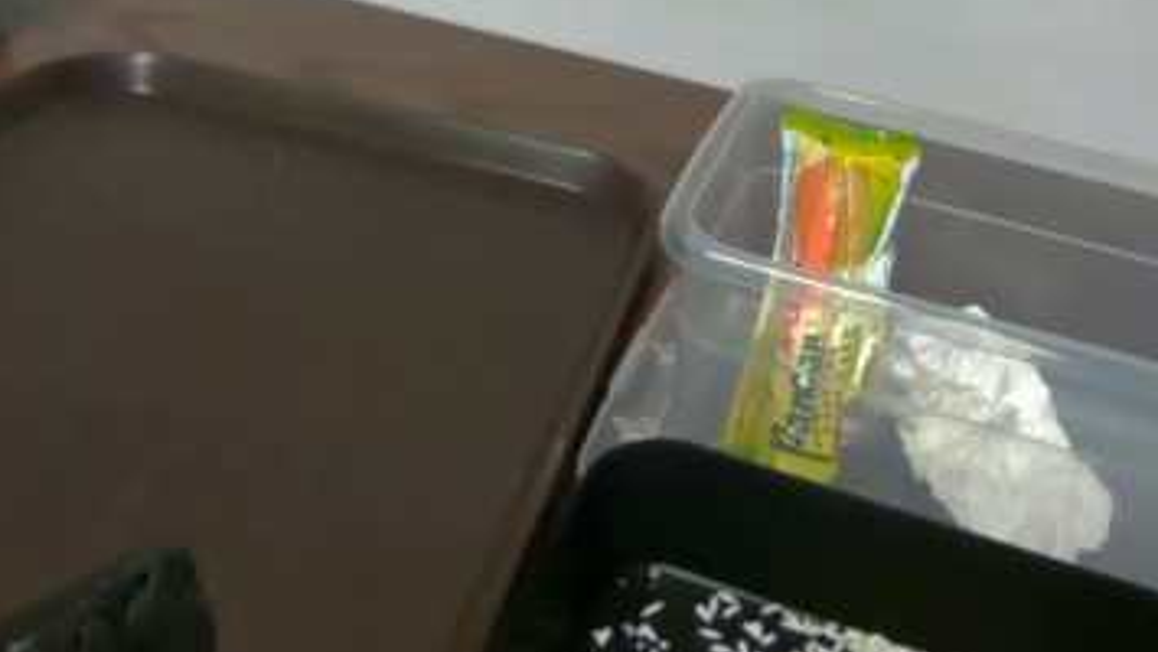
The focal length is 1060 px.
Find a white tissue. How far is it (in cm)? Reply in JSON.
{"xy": [1003, 474], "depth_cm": 32.8}
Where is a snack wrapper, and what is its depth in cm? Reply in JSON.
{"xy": [853, 161], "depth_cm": 35.0}
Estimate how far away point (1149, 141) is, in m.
0.574
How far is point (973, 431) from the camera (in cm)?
32.6
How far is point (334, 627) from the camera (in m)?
0.275
